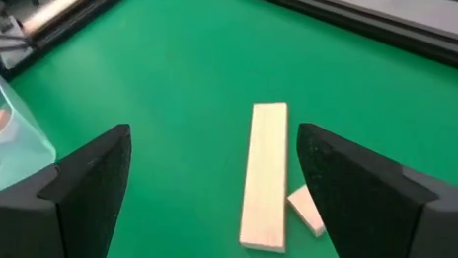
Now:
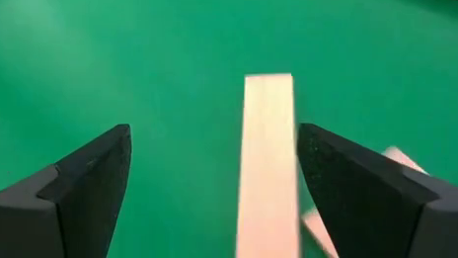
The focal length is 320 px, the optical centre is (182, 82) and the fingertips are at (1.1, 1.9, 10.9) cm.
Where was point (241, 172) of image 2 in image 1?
[246, 175]
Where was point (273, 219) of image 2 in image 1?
[266, 209]
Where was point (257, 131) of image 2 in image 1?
[260, 144]
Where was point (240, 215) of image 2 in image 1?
[244, 210]
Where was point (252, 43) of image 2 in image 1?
[260, 82]
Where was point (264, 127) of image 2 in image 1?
[265, 141]
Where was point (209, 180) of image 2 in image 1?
[224, 179]
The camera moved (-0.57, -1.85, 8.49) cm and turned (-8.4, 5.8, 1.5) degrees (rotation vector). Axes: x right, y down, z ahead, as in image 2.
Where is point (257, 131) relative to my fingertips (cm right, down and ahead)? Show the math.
Match in image 1: (260, 144)
Lens distortion: small
With the camera's turn undone = (260, 144) rotated by (8.4, -5.8, -1.5) degrees = (226, 94)
Shift in y = 94 − 131 = -37 px
Pixels from centre = 94 − 82 = 12 px
Depth = (focal length × move down − pixels from centre × move ahead) ÷ shift = (320 × (-1.85) − 12 × 8.49) ÷ (-37) = (-592 − 101.88) ÷ (-37) = -693.88 ÷ (-37) = 18.8 cm
Right of the camera = (x − centre x) × depth ÷ focal length = (257 − 182) × 18.8 ÷ 320 = 4.4 cm
Down from the camera = (y − centre y) × depth ÷ focal length = (131 − 82) × 18.8 ÷ 320 = 2.9 cm
From the fingertips = (right, down, depth) − fingertips = (4.4, 2.9, 18.8) − (1.1, 1.9, 10.9) = (3.3, 1.0, 7.9) cm
Is that point where the fingertips would close? no
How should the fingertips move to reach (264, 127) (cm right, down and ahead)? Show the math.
Match in image 1: (265, 141)
Lens distortion: small
With the camera's turn undone = (265, 141) rotated by (8.4, -5.8, -1.5) degrees = (231, 91)
Shift in y = 91 − 127 = -36 px
Pixels from centre = 91 − 82 = 9 px
Depth = (focal length × move down − pixels from centre × move ahead) ÷ shift = (320 × (-1.85) − 9 × 8.49) ÷ (-36) = (-592 − 76.41) ÷ (-36) = -668.41 ÷ (-36) = 18.6 cm
Right of the camera = (x − centre x) × depth ÷ focal length = (264 − 182) × 18.6 ÷ 320 = 4.8 cm
Down from the camera = (y − centre y) × depth ÷ focal length = (127 − 82) × 18.6 ÷ 320 = 2.6 cm
From the fingertips = (right, down, depth) − fingertips = (4.8, 2.6, 18.6) − (1.1, 1.9, 10.9) = (3.7, 0.7, 7.7) cm
Is that point where the fingertips would close? no
